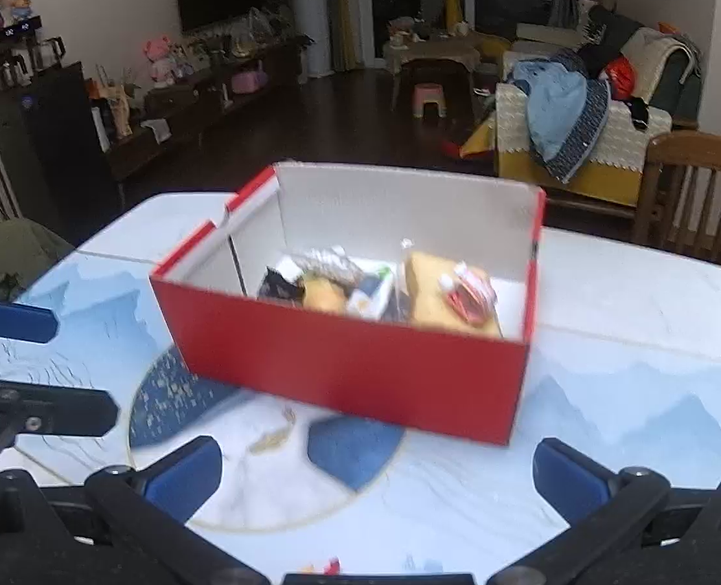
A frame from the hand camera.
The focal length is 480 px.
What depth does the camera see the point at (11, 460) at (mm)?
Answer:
336 mm
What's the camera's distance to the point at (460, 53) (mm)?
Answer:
3079 mm
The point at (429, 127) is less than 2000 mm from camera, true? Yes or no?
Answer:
No
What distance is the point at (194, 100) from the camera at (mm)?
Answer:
2932 mm
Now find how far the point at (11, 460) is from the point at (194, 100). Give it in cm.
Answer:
307.7 cm
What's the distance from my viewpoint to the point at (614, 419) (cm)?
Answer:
33.1 cm
